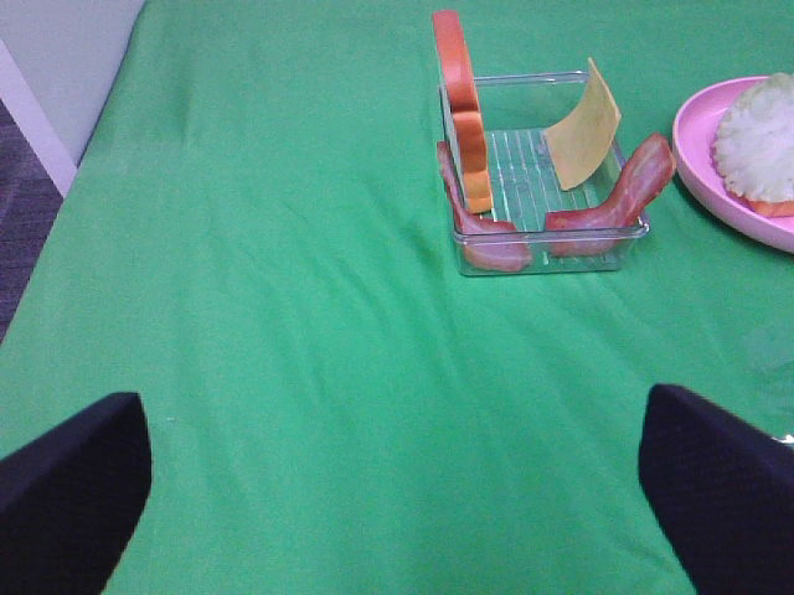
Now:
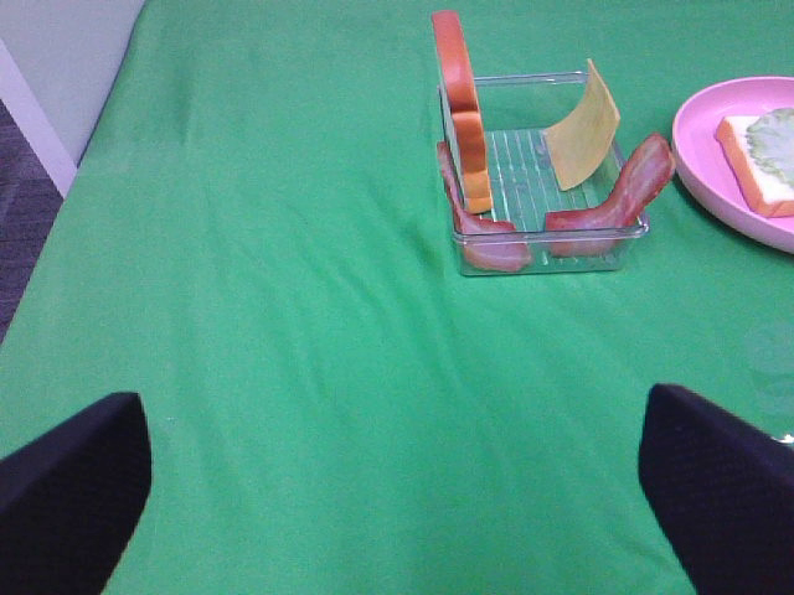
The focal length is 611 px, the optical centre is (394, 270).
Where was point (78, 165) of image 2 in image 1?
[78, 165]
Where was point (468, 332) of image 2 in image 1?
[469, 333]
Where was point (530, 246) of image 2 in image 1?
[530, 245]
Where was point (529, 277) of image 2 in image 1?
[529, 276]
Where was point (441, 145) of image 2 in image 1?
[441, 145]
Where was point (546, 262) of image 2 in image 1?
[547, 262]
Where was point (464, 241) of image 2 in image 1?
[464, 240]
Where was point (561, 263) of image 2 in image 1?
[561, 263]
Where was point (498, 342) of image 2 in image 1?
[498, 342]
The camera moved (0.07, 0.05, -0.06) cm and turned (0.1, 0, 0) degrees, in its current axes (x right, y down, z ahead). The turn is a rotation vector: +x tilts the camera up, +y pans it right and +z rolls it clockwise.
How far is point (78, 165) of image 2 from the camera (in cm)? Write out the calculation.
Same point in image 1: (78, 165)
Lens distortion: small
Corrected for the turn = (78, 165) rotated by (-0.1, 0, 0) degrees = (78, 166)
Disparity in y = 166 - 165 = 1 px, too small to triangulate
Depth ≈ 56.7 cm
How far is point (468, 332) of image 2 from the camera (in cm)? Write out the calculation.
Same point in image 1: (469, 333)
Lens distortion: small
Corrected for the turn = (469, 333) rotated by (-0.1, 0, 0) degrees = (469, 334)
Disparity in y = 334 - 332 = 2 px, too small to triangulate
Depth ≈ 42.7 cm
